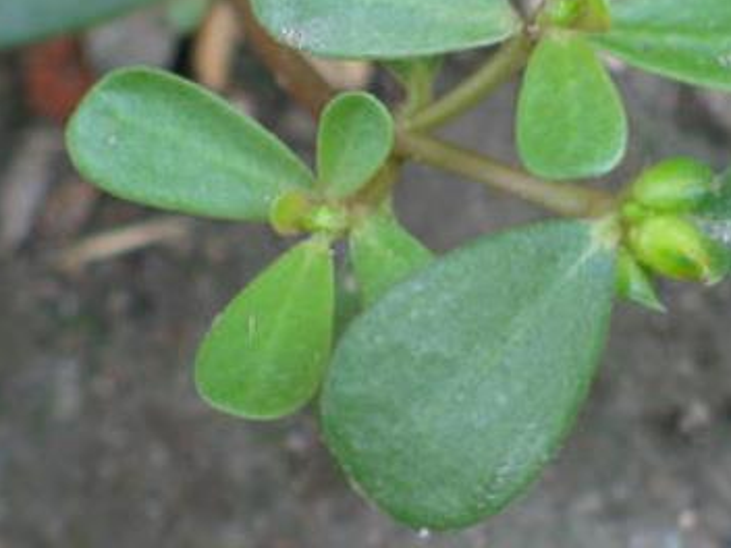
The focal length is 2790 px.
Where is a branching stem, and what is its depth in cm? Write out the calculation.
Pixel: (503, 177)
Opposite edges: (395, 140), (607, 210)
Size in the image = √((607 − 395)² + (210 − 140)²) = 223 px
Real size ≈ 1.4 cm
Distance from the camera = focal length × real size / size in the image = 2790 × 1.4 / 223 = 17.5 cm
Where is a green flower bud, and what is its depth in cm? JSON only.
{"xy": [675, 250], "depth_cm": 16.9}
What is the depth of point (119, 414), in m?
0.223
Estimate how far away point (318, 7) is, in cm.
16.9
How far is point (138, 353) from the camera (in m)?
0.226
